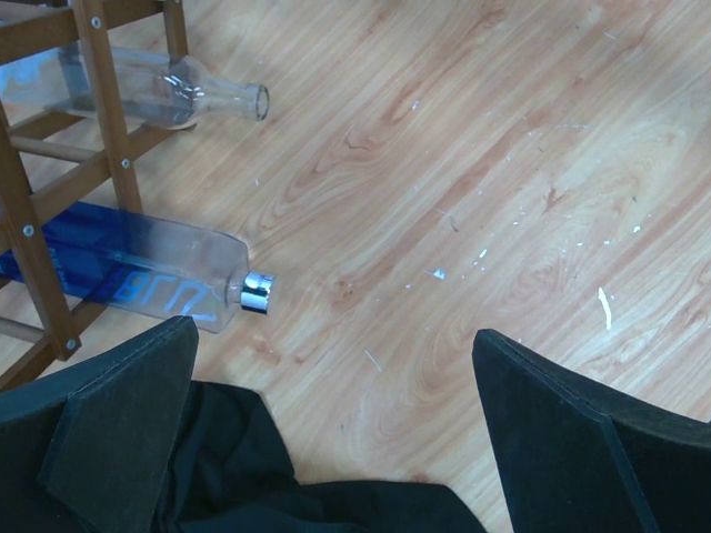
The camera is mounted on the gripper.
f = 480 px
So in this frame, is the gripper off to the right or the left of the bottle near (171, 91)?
right
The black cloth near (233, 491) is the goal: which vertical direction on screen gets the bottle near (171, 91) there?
down
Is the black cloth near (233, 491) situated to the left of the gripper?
yes
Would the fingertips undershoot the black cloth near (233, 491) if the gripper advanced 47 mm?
no
